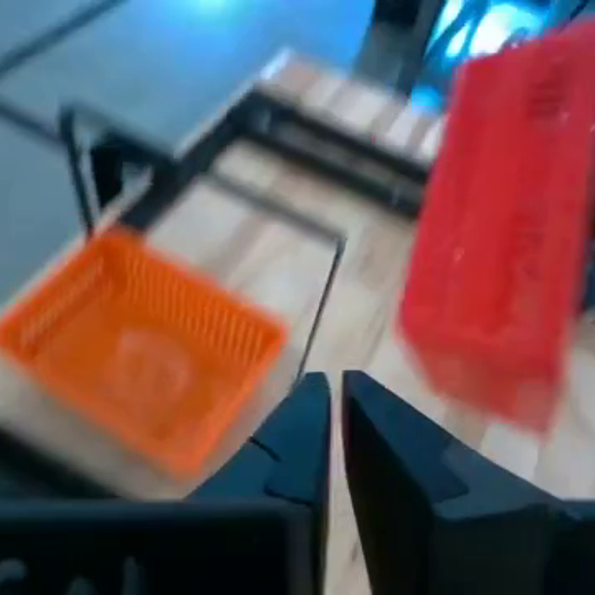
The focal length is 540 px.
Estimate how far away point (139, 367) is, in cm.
37.9
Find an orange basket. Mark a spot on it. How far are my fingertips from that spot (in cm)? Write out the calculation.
Where the fingertips would meet: at (334, 396), depth: about 11.0 cm
Orange basket: at (144, 347), depth: about 38.9 cm
Forward = object depth - fingertip depth = 38.9 - 11.0 = 27.9 cm
Right of the fingertips: about -11.2 cm
Down from the fingertips: about 1.4 cm
Distance = sqrt(forward^2 + right^2 + down^2) = sqrt(27.9^2 + (-11.2)^2 + 1.4^2) = 30.1 cm
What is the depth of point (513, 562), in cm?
4.1
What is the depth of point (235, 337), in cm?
37.4
